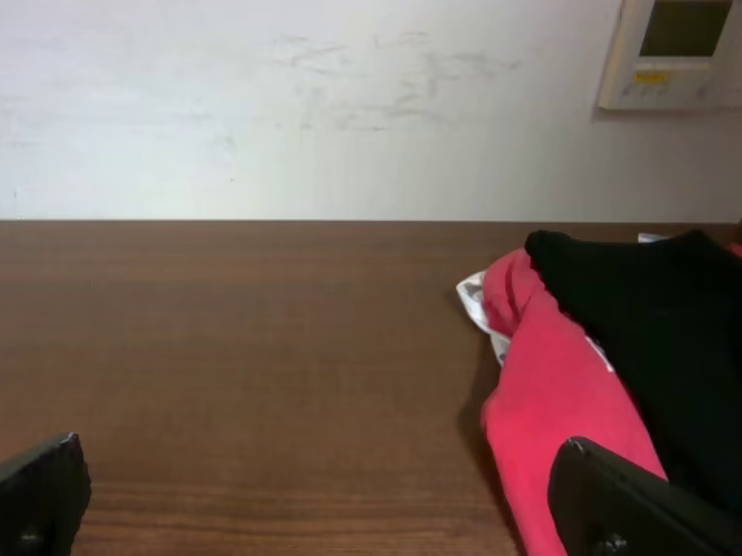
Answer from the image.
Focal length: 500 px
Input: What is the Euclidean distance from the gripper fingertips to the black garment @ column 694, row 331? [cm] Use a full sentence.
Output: The separation between the fingertips and the black garment measures 43.0 cm.
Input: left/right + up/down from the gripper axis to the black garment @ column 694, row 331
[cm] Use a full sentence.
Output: The alignment correction needed for the black garment @ column 694, row 331 in the gripper frame is 30.1 cm right and 13.5 cm down.
